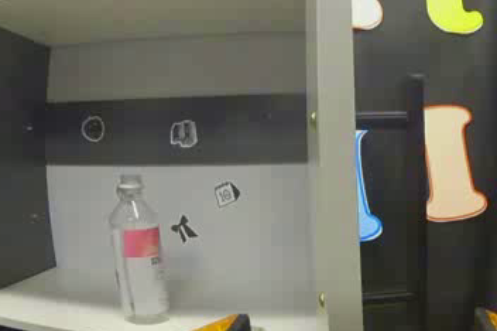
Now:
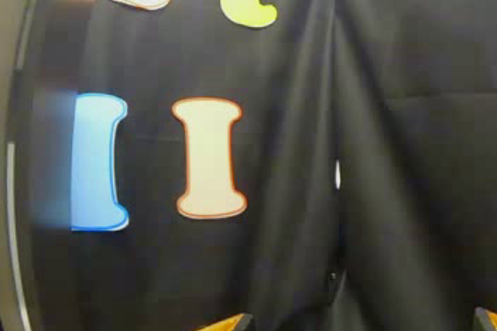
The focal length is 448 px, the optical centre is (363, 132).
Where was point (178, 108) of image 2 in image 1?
[412, 118]
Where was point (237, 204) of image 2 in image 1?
[479, 203]
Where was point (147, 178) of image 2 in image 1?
[395, 186]
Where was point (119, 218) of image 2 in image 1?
[373, 228]
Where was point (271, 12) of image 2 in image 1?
[477, 16]
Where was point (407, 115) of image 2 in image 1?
out of view
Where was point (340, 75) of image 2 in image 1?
out of view
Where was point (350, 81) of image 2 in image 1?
out of view
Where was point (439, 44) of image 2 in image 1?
out of view
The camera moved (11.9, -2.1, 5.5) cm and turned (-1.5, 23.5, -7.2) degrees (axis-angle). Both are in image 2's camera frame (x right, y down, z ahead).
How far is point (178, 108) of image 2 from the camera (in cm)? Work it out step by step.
Match in image 1: (412, 118)
Lens distortion: too large to triangulate
Depth by eye ≈ 95.9 cm
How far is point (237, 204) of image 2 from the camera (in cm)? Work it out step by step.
Match in image 1: (479, 203)
Lens distortion: too large to triangulate
Depth by eye ≈ 104.5 cm
